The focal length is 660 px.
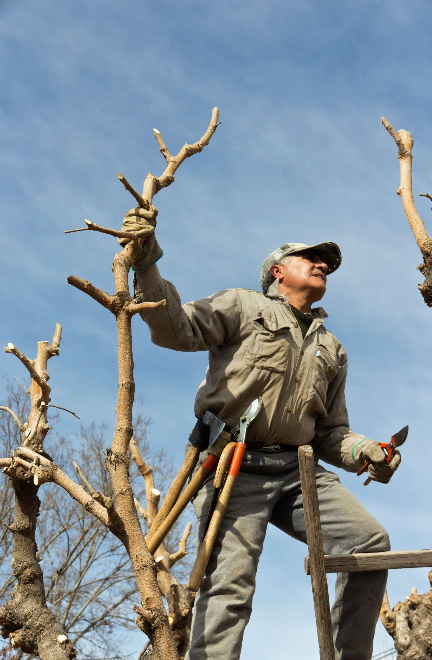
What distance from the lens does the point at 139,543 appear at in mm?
3115

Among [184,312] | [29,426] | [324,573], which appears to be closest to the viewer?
[324,573]

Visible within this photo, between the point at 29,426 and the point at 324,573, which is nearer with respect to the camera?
the point at 324,573

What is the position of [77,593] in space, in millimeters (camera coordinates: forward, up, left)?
(14680, -5839, 3078)

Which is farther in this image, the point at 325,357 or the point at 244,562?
the point at 325,357

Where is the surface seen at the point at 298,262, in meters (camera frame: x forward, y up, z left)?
(4.46, 0.46, -0.56)

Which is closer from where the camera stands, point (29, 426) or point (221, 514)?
point (221, 514)

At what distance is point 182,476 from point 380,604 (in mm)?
1300

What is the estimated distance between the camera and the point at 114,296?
3357 millimetres

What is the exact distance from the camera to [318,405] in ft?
13.1

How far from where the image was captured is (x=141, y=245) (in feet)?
11.1

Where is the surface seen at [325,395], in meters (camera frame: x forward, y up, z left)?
(4.18, -0.42, -0.69)

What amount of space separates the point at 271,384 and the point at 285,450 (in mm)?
417

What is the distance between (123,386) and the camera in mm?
3301

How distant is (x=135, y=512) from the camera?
319 centimetres

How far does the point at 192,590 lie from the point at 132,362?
1.18 metres

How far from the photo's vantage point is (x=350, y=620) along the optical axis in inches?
140

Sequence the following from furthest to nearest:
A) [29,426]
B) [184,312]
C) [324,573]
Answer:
[29,426] → [184,312] → [324,573]

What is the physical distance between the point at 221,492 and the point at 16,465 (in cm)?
177

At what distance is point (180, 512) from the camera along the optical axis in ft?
12.1

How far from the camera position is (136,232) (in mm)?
3324

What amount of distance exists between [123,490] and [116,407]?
1.33ft

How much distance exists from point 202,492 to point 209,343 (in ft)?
2.82
